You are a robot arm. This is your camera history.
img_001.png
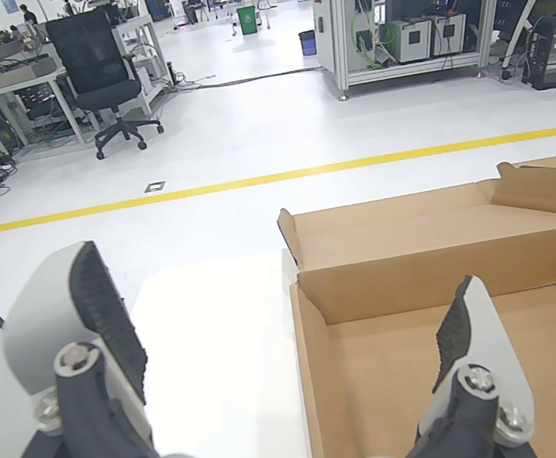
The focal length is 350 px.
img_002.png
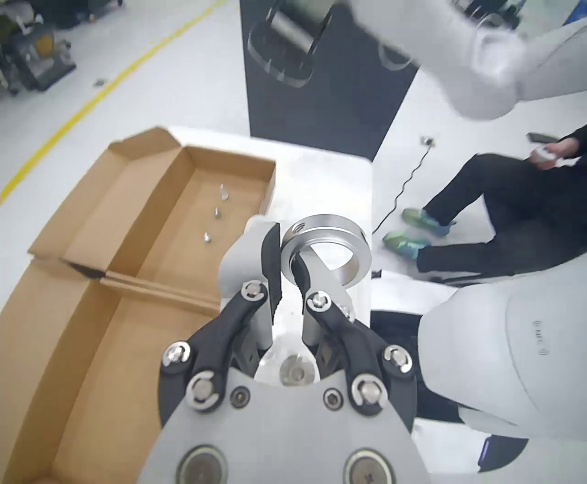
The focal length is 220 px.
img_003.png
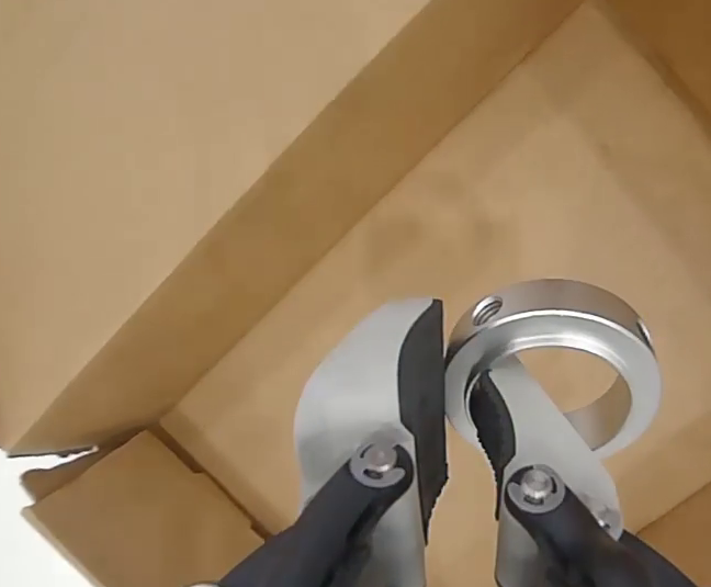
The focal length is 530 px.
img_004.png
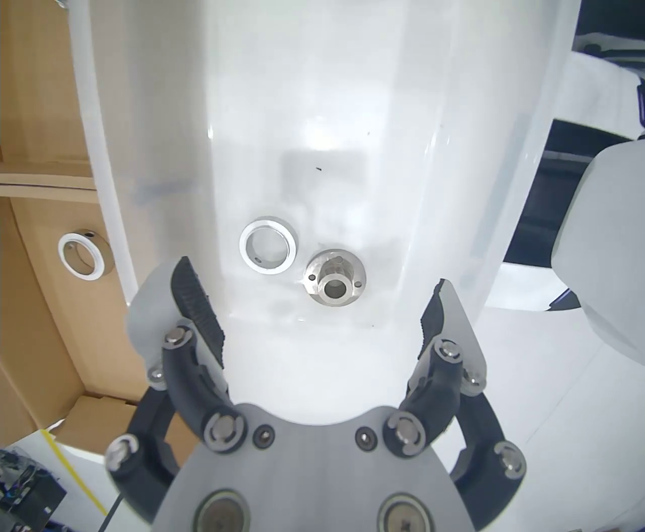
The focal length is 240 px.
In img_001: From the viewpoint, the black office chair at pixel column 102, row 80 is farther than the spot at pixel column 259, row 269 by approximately 2.48 m.
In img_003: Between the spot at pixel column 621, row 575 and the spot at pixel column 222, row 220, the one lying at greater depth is the spot at pixel column 222, row 220.
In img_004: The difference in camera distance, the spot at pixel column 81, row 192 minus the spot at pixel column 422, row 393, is 0.07 m.
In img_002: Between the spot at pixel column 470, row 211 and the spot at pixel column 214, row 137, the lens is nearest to the spot at pixel column 214, row 137.
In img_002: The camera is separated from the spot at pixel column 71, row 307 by 0.32 m.
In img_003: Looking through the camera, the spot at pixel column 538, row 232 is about 0.22 m away.
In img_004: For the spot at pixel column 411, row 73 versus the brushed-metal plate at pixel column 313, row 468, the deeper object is the spot at pixel column 411, row 73.
